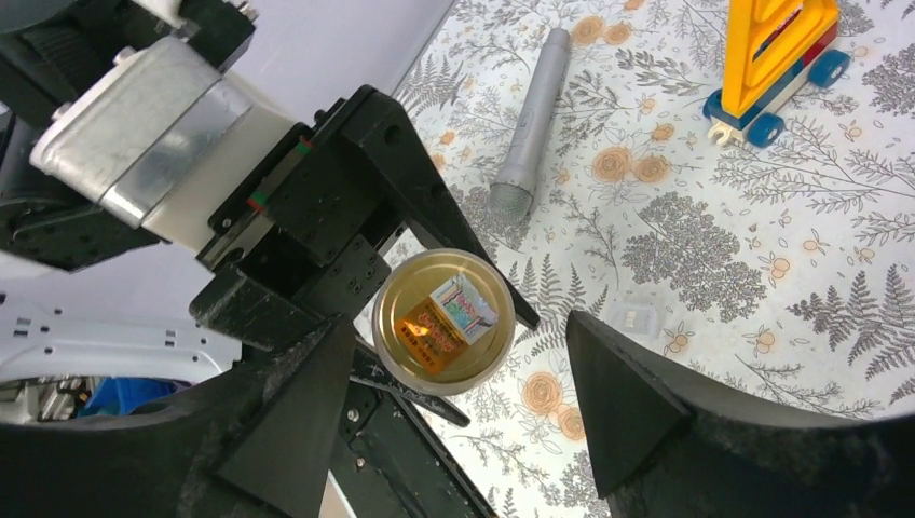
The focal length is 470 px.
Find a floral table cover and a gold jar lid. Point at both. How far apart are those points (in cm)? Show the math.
Floral table cover: pixel (751, 237), depth ≈ 38.0 cm
Gold jar lid: pixel (442, 313), depth ≈ 16.4 cm
Gap across the image ≈ 24.8 cm
Depth gap = 38.0 − 16.4 = 21.6 cm
Straight-line distance = √(gap across the image² + depth gap²) = √(24.8² + 21.6²) = 32.9 cm
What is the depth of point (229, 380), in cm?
9.2
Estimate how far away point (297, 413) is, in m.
0.101
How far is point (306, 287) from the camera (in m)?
0.197
